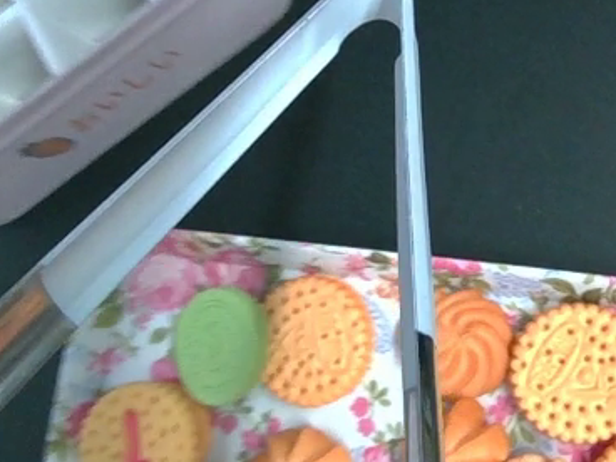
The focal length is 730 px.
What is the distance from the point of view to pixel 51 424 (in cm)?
32.7

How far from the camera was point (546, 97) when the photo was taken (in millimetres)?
274

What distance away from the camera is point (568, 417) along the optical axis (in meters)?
0.246

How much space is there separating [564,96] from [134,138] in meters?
0.186

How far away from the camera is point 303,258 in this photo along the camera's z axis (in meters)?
0.293

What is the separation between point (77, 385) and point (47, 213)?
7.8cm

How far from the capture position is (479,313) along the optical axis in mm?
263

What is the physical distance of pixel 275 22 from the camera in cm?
31.9

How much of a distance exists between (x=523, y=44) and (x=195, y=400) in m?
0.192

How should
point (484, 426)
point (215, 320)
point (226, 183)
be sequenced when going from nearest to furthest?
point (484, 426) < point (215, 320) < point (226, 183)

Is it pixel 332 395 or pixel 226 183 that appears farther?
pixel 226 183

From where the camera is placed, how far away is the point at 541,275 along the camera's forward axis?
0.254m

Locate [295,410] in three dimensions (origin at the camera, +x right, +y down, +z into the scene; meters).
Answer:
(-0.004, 0.070, 0.290)

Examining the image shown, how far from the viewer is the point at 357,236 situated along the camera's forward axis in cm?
29.4

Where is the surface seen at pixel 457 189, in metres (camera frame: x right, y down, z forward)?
(0.059, -0.016, 0.282)

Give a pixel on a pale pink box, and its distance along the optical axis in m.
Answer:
[149,76], 0.310 m

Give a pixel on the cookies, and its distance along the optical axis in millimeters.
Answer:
(583, 370), 247 millimeters

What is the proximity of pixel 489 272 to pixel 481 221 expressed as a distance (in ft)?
0.078

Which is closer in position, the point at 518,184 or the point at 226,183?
the point at 518,184
